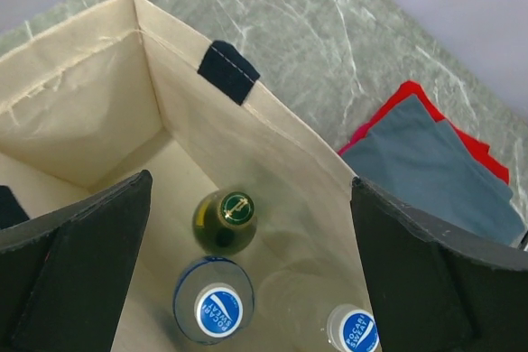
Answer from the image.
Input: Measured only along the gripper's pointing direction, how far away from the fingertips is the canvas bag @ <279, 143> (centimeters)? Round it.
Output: About 8 cm
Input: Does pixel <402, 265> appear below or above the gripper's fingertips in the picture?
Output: Below
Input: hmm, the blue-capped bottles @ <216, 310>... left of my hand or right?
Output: Left
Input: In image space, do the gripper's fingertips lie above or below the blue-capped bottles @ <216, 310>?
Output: Above
